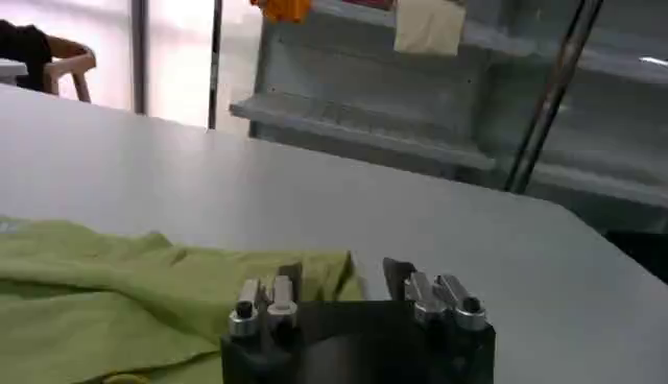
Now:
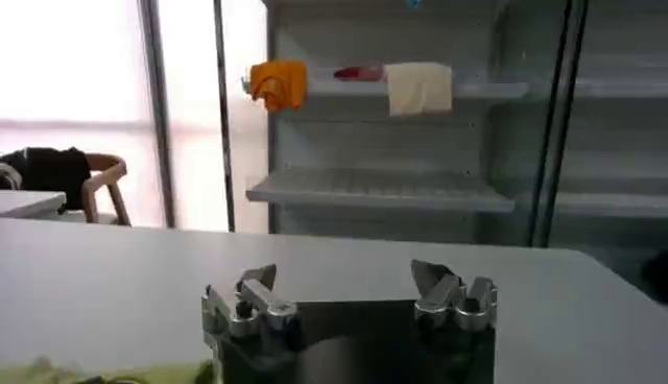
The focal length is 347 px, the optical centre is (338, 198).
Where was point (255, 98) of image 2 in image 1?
[254, 3]
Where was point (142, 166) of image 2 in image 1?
[113, 61]
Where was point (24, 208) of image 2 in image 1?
out of view
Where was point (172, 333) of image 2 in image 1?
[155, 202]
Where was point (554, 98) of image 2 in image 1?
[559, 61]
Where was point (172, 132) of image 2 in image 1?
[151, 30]
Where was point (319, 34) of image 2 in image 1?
out of view
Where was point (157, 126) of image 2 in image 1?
[134, 21]
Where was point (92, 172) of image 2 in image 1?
[54, 58]
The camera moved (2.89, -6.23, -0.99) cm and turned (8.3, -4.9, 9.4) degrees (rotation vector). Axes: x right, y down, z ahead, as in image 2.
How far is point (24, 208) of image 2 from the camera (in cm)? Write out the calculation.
Match in image 1: out of view, so can't triangulate
Depth by eye ≈ 80.7 cm
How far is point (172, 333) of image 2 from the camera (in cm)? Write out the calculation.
Match in image 1: (155, 202)
Lens distortion: small
Corrected for the turn = (155, 202) rotated by (-8.3, 4.9, -9.4) degrees = (195, 278)
Parallax in y = 278 - 333 = -55 px
Pixels from centre = 278 - 198 = 80 px
Depth = (focal length · move down - pixels from centre · move ahead) / parallax = (347 · (-6.23) - 80 · (-0.99)) / (-55) = (-2161.81 - (-79.2)) / (-55) = -2082.61 / (-55) = 37.9 cm
